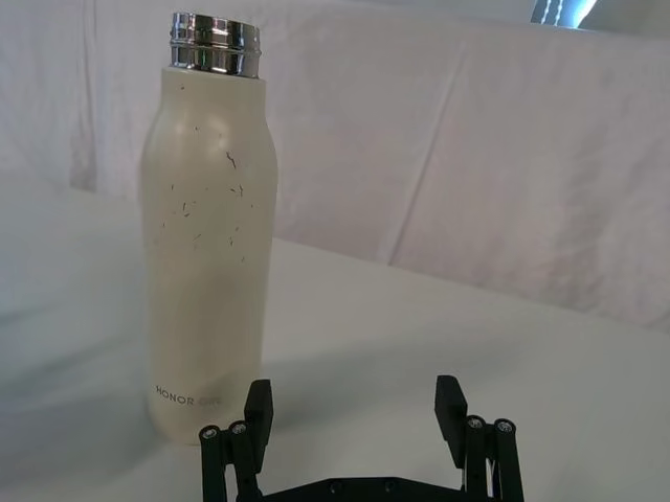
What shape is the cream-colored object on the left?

It is a tall, rounded cylinder that narrows toward the top.

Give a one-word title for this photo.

Bottle

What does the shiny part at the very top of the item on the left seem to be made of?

Polished metal

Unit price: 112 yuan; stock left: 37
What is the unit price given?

112 yuan

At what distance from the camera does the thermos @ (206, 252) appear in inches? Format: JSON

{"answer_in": 7.7}

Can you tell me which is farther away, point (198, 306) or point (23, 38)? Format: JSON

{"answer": "point (23, 38)"}

